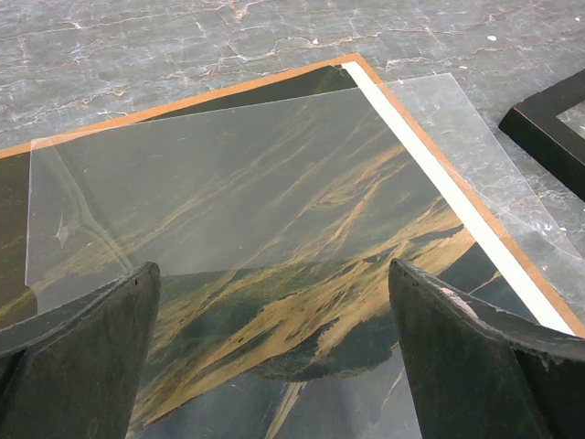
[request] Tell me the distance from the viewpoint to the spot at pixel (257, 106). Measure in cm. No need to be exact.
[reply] Depth: 29 cm.
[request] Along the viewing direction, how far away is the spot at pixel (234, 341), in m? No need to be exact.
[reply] Close to 0.20 m.
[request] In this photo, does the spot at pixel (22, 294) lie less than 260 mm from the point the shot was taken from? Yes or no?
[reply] yes
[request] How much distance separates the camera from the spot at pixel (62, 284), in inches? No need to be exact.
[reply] Its depth is about 8 in.
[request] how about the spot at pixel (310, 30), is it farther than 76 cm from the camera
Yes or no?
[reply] no
